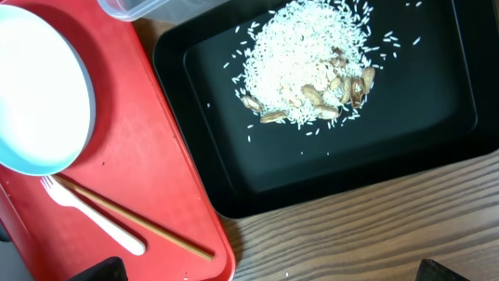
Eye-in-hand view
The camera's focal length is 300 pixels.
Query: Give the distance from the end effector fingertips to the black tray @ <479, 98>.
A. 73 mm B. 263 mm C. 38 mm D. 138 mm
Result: B.
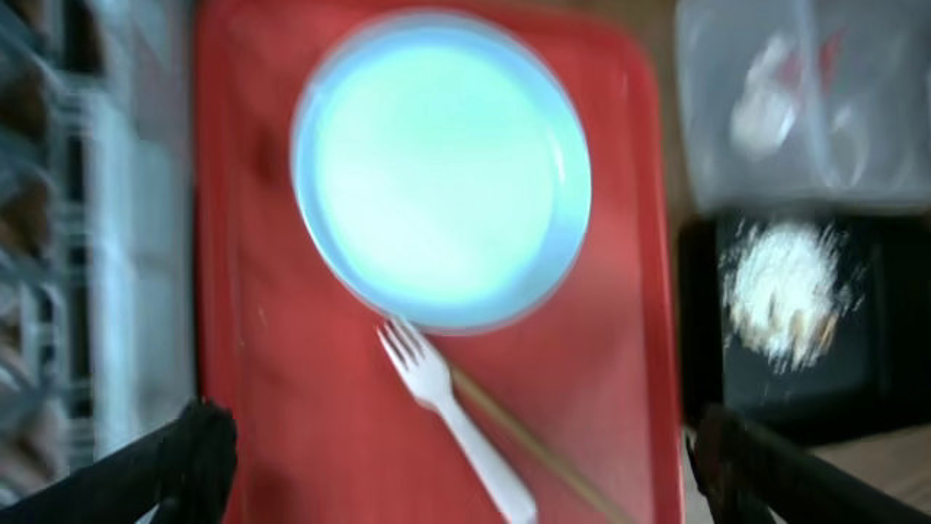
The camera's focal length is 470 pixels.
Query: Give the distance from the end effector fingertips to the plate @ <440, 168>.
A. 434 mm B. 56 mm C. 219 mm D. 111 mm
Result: C.
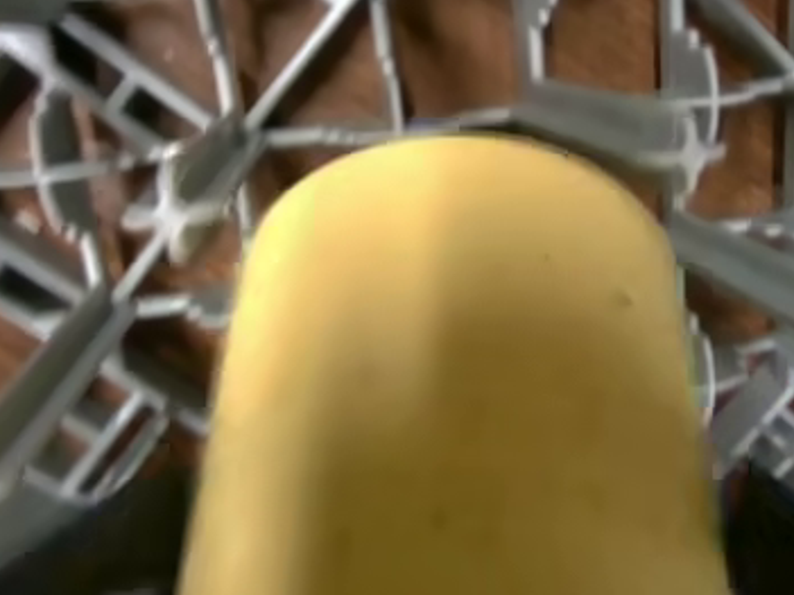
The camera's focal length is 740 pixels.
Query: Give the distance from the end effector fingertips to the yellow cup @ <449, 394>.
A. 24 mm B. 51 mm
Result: A.
